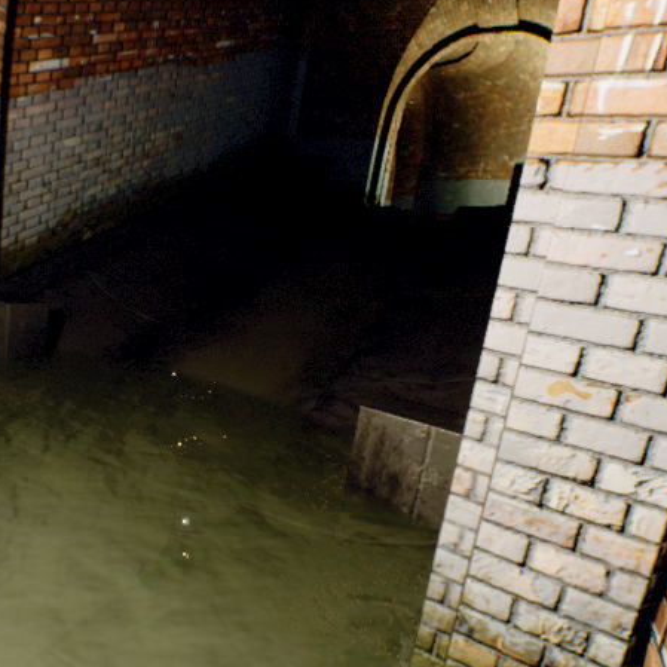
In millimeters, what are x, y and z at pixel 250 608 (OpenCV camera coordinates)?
(-338, 1094, 1830)

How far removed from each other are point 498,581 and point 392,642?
1.85ft

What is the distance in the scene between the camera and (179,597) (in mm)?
1830

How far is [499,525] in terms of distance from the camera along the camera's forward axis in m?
1.25

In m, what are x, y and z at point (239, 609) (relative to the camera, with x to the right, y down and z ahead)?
(-0.38, 1.10, 1.82)

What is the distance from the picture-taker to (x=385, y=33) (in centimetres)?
1116

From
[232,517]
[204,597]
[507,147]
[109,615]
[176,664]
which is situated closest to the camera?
[176,664]

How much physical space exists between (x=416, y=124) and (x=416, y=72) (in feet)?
12.1

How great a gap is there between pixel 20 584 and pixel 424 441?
1876mm

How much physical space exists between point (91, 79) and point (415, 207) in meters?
13.1

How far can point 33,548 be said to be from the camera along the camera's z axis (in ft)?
6.86

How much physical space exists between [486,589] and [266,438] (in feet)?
7.13

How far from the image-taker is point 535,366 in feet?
3.89

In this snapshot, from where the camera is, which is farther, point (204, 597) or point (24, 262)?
point (24, 262)

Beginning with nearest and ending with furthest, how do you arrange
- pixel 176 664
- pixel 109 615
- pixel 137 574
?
pixel 176 664
pixel 109 615
pixel 137 574

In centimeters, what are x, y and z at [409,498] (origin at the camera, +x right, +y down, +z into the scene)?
(34, 78, 226)

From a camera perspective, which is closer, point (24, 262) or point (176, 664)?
point (176, 664)

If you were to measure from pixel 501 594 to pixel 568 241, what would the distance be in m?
0.88

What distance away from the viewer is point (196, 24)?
18.6ft

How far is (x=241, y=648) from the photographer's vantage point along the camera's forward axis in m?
1.61

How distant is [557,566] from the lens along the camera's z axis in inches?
47.4

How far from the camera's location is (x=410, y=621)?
1683mm

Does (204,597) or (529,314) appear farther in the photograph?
(204,597)
